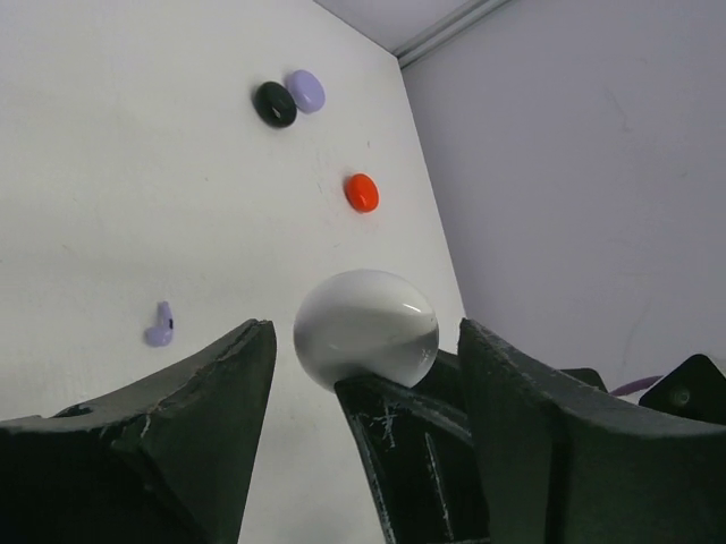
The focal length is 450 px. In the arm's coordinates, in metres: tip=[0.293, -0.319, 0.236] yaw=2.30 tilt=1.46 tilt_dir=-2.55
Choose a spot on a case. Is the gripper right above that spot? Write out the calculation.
Case: at (365, 329)
Going straight down, the gripper lands at: (363, 330)
Gap right in the image ≈ -0.010 m
Gap up in the image ≈ -0.005 m
Image right, in the arm's axes = (cos(yaw), sin(yaw)) = (cos(2.30), sin(2.30)) = (-0.666, 0.746)
Image up, in the arm's axes = (-sin(yaw), cos(yaw)) = (-0.746, -0.666)
Move = gap right * image right + gap up * image up = -0.010 * (-0.666, 0.746) + (-0.005) * (-0.746, -0.666) = (0.010, -0.004) m
New position = tip + move = (0.293, -0.319) + (0.010, -0.004) = (0.303, -0.323) m
Distance to move = sqrt(0.010^2 + (-0.004)^2) = 0.011 m
Lined up (within 0.02 m)? 0.011 < 0.02, so yes
